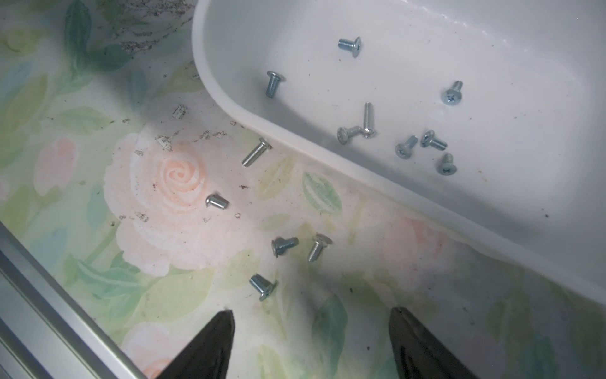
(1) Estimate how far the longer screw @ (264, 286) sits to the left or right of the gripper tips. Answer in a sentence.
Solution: That's 1.2 inches to the left.
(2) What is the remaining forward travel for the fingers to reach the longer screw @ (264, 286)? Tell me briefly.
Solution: Approximately 1.7 inches.
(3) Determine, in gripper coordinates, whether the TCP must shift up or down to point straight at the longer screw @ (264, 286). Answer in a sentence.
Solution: Shift down.
